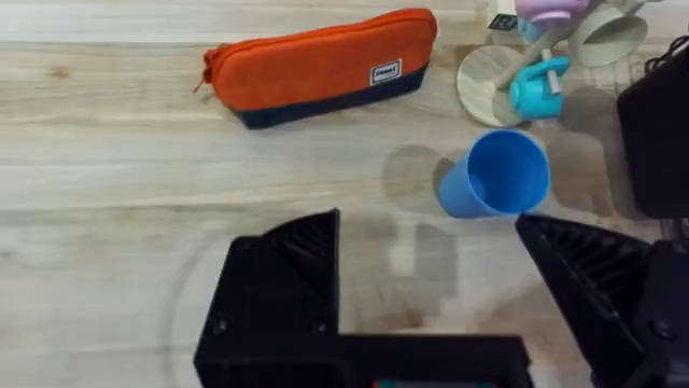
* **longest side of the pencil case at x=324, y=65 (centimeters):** 23.4
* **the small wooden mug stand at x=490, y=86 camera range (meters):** 0.458
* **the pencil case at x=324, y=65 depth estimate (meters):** 0.369
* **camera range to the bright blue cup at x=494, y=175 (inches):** 16.1
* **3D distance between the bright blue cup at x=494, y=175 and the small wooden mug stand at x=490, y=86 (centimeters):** 11.8
